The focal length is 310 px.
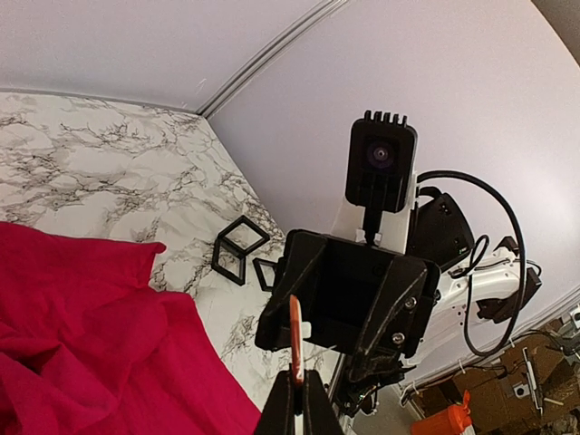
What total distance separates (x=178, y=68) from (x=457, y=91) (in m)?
0.650

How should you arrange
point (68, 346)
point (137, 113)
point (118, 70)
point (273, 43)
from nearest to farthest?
point (68, 346)
point (118, 70)
point (137, 113)
point (273, 43)

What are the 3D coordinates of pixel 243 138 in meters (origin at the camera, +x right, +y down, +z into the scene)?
(-0.146, -0.238, 0.822)

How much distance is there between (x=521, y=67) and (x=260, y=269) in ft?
2.584

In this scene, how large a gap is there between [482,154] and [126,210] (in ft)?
2.447

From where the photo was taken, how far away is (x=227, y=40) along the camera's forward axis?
60.3cm

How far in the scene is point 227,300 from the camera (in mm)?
474

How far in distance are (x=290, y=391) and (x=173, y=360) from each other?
30.2 centimetres

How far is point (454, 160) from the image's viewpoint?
2.149 feet

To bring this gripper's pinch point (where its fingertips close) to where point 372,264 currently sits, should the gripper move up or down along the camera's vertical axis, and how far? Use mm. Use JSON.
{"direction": "up", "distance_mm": 30}

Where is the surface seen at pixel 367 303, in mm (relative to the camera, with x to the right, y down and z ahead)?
(43, 48, 176)

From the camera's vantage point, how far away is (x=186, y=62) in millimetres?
586

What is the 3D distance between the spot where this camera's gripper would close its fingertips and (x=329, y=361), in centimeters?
56.7

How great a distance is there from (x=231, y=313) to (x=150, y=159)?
0.307m

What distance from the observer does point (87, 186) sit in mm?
359

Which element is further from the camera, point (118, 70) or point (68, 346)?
point (118, 70)

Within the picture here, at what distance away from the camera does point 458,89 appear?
0.618 meters

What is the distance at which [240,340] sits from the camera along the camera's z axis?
44.5 centimetres

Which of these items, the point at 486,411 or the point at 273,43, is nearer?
the point at 273,43

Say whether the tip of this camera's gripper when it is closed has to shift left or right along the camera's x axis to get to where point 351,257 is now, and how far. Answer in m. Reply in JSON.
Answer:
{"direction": "right", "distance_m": 0.031}

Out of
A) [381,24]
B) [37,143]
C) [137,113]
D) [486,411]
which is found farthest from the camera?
[486,411]

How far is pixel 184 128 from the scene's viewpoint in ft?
2.205

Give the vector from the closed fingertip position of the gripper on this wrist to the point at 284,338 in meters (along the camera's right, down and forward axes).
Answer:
(-0.006, -0.003, 0.034)

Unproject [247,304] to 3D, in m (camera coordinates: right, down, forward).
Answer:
(-0.082, 0.140, 0.510)

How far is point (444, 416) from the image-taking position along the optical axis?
2.174 feet

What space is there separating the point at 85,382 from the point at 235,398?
23.9 centimetres

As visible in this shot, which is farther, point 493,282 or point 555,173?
point 555,173
